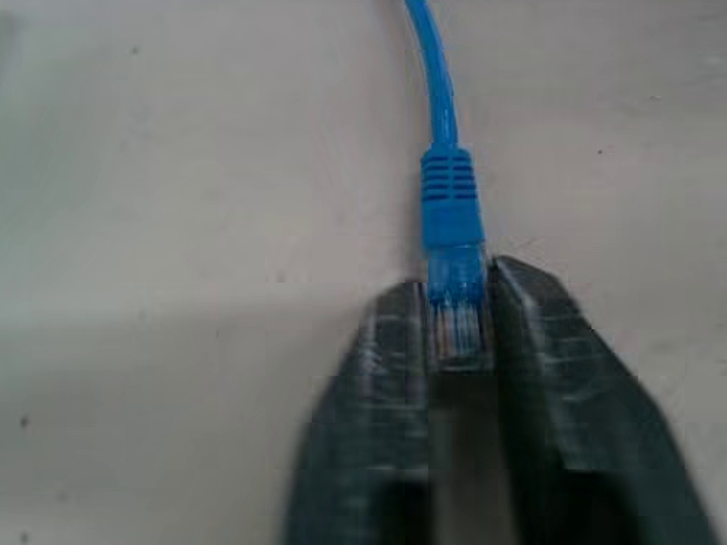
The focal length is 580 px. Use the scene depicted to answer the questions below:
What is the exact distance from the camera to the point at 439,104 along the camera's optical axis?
111 millimetres

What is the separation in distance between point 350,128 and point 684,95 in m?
0.068

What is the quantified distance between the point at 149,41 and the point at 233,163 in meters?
0.045

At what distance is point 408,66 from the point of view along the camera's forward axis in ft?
0.407

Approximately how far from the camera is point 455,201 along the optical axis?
10.2cm

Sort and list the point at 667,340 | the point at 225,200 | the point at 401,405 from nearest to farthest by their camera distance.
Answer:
1. the point at 401,405
2. the point at 667,340
3. the point at 225,200

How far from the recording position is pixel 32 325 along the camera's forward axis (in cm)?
10.8

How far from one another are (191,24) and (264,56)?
0.075ft

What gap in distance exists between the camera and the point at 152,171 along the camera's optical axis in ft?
0.386

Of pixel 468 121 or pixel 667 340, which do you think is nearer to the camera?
pixel 667 340

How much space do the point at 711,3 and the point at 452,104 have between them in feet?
0.219

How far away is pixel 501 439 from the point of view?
0.083 meters

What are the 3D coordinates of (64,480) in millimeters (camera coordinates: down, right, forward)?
(32, -46, 93)

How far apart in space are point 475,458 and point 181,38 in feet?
0.370

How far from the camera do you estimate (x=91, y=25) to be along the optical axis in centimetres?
14.2

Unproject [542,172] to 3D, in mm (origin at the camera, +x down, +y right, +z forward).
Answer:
(-19, 34, 106)

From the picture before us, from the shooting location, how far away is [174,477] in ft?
0.295

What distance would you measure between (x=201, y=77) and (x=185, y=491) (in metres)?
0.086

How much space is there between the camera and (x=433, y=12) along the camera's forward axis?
12.9 centimetres

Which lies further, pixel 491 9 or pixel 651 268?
pixel 491 9

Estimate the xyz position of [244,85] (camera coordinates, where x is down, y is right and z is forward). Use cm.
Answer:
(-4.0, -2.6, 12.5)

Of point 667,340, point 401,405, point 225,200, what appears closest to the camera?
point 401,405

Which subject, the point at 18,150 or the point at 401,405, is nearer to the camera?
the point at 401,405
